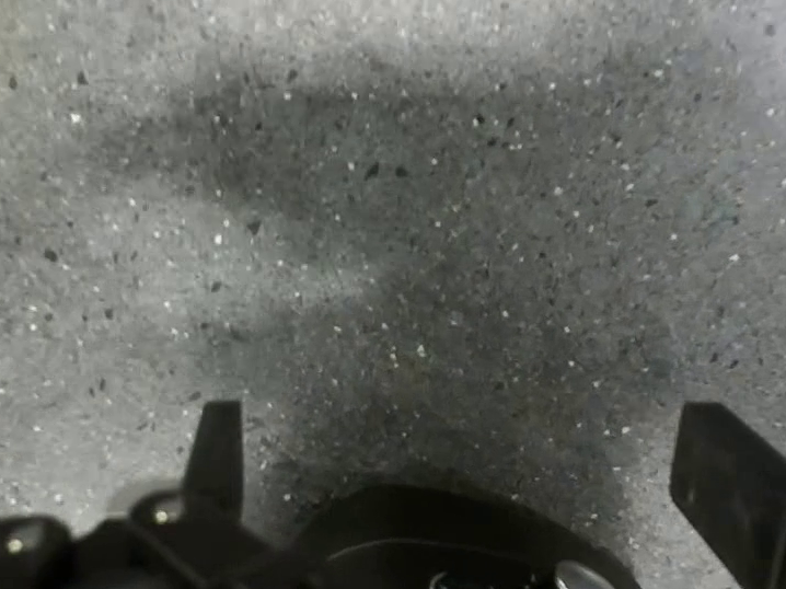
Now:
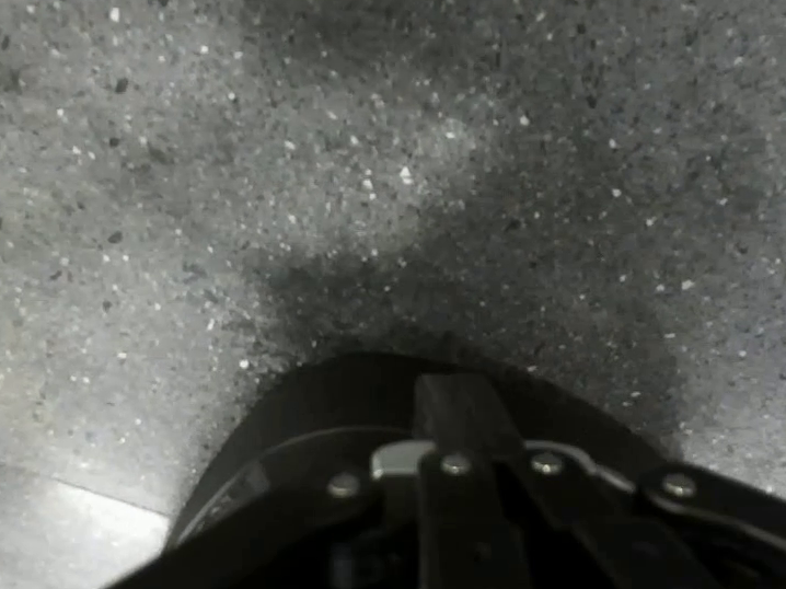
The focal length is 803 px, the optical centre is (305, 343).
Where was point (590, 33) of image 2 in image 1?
[548, 258]
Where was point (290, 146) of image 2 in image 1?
[338, 329]
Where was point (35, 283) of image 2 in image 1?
[124, 432]
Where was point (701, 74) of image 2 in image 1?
[623, 285]
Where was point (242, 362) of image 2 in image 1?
[285, 496]
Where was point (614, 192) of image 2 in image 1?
[570, 362]
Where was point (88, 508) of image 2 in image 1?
out of view
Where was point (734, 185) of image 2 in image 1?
[651, 358]
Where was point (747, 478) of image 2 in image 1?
[683, 585]
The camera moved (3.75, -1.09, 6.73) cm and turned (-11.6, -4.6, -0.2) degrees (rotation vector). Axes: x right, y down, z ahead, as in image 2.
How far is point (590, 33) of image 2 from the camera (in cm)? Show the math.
Match in image 1: (548, 258)
Lens distortion: small
Corrected for the turn = (548, 258) rotated by (11.6, 4.6, 0.2) degrees = (634, 83)
Shift in y = 83 - 33 = 50 px
Pixels from centre = 83 - 343 = -260 px
Depth = (focal length × move down - pixels from centre × move ahead) / shift = (803 × (-1.09) - (-260) × 6.73) / 50 = (-875.27 - (-1749.8)) / 50 = 874.53 / 50 = 17.5 cm
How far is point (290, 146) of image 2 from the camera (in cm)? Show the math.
Match in image 1: (338, 329)
Lens distortion: small
Corrected for the turn = (338, 329) rotated by (11.6, 4.6, 0.2) degrees = (405, 163)
Shift in x = 405 - 290 = 115 px
Pixels from centre = 405 - 305 = 100 px
Depth = (focal length × move right - pixels from centre × move ahead) / shift = (803 × 3.75 - 100 × 6.73) / 115 = (3011.25 - 673) / 115 = 2338.25 / 115 = 20.3 cm
